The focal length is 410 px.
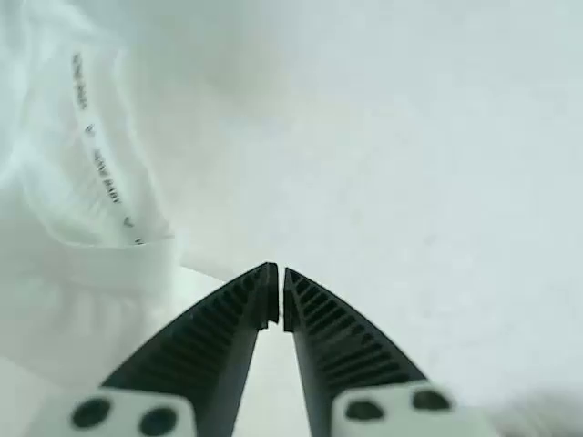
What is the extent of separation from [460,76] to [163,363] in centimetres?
19.0

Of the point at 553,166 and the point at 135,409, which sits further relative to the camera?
the point at 553,166

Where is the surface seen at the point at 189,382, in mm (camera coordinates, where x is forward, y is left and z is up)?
(83, 22, -33)

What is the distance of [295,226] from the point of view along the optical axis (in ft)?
0.690

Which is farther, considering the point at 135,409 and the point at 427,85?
the point at 427,85

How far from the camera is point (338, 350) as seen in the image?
0.094 meters

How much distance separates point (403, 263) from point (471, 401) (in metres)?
0.087

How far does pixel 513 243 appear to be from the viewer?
0.706 ft

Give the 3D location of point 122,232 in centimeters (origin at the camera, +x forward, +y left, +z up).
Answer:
(20.6, 8.9, -0.7)

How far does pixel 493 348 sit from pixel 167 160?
0.197 metres

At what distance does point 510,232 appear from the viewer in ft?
0.704

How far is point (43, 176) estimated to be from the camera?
20.1 cm

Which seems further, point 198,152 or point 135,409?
point 198,152

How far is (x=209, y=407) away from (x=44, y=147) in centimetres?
17.6

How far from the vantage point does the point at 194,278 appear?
21.2cm

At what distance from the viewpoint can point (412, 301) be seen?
0.713ft

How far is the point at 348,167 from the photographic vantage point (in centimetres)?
20.8

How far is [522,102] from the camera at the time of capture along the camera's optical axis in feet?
0.682

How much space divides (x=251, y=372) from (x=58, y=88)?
0.562ft

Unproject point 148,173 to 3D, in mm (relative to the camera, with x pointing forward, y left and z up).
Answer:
(204, 75, 22)

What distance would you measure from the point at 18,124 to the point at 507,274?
0.257 m
